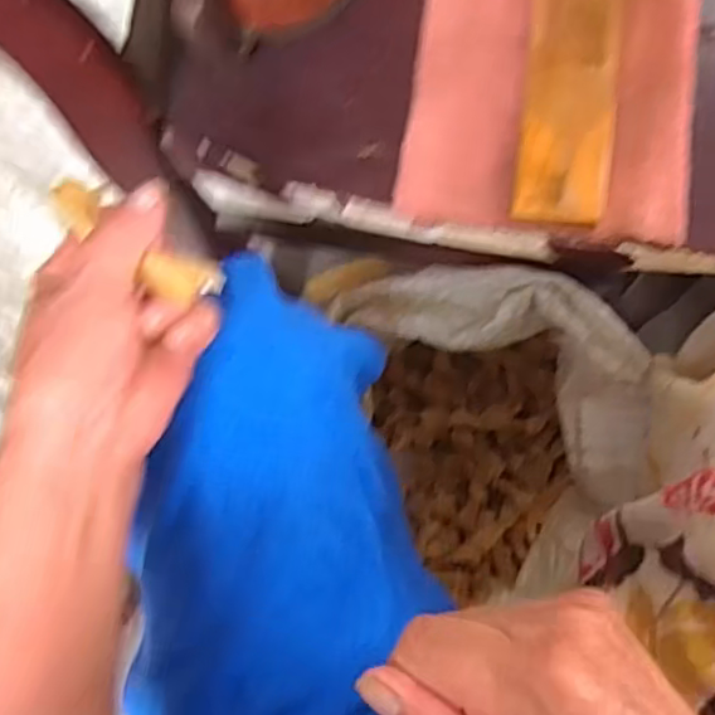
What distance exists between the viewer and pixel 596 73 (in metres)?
0.408

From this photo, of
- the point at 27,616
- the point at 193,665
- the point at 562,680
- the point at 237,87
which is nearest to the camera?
the point at 562,680

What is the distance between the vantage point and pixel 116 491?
0.334 meters

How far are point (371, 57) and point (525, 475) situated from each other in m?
0.407

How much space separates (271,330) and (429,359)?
0.385 m

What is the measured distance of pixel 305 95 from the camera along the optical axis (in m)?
0.456

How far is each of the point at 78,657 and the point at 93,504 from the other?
61 millimetres

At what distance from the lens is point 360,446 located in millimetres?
453

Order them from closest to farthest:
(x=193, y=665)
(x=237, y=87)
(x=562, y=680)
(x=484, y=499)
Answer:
1. (x=562, y=680)
2. (x=193, y=665)
3. (x=237, y=87)
4. (x=484, y=499)

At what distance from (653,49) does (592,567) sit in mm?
308

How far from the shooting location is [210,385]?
0.399 metres

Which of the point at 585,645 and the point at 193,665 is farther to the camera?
the point at 193,665

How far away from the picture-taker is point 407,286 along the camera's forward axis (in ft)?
1.950

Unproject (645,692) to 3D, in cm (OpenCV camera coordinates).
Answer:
(8.7, 10.2, 23.3)

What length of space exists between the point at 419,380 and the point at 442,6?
1.290ft

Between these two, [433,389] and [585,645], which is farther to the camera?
[433,389]

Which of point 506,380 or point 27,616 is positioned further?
point 506,380

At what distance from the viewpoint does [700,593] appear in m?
0.390

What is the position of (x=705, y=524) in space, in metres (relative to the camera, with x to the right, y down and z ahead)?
(0.175, 0.084, 0.386)

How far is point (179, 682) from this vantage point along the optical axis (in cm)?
40.2

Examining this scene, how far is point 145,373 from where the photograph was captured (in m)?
0.343

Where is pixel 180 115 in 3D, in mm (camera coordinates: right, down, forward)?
(-102, -141, 477)

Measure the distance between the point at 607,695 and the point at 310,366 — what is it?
23.8 centimetres
